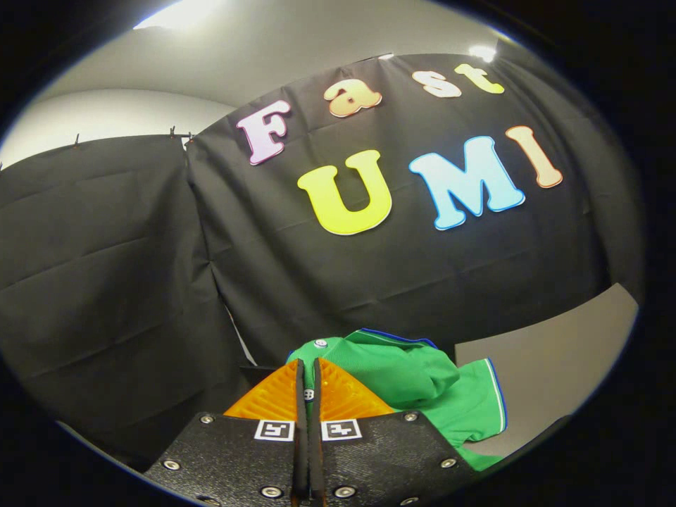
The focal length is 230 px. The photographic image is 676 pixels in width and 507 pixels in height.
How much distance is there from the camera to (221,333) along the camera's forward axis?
0.769 metres

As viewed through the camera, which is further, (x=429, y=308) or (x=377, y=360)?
(x=429, y=308)

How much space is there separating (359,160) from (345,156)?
0.057m

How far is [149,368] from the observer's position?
0.487m

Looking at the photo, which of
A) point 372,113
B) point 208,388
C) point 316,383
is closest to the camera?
point 316,383

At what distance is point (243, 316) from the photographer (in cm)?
83.4

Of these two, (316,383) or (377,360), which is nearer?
(316,383)

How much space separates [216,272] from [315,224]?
0.462 m

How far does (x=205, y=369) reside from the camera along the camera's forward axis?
66.0 cm

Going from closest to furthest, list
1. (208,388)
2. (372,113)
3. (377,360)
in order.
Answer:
1. (377,360)
2. (208,388)
3. (372,113)

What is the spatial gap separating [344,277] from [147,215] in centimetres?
83.0

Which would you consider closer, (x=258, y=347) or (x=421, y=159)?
(x=421, y=159)

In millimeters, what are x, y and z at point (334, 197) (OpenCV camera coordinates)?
(-11, -235, 823)

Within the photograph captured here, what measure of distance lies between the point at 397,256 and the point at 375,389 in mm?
686

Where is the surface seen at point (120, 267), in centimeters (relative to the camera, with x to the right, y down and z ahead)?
(-72.6, 4.6, 51.8)

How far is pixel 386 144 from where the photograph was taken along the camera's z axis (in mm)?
756

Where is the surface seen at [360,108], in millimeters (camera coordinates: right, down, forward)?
(109, -676, 757)

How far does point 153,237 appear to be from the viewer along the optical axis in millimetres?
673

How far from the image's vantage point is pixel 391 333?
79.5cm

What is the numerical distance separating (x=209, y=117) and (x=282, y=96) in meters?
1.099

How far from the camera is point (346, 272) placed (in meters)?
0.818

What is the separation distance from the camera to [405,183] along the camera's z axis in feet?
2.494

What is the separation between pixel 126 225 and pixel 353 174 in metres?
0.885
